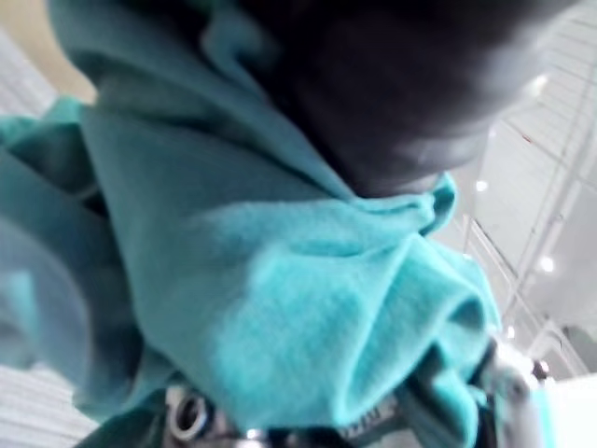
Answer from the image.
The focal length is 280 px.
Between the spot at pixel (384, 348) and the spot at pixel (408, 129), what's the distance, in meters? About 0.05 m
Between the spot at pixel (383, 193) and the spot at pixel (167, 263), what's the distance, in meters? About 0.06 m
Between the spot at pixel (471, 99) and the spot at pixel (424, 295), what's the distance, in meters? About 0.05 m
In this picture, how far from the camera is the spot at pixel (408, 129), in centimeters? About 6 cm
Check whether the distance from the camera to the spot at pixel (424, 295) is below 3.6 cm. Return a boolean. False
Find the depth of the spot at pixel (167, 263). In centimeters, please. About 6 cm
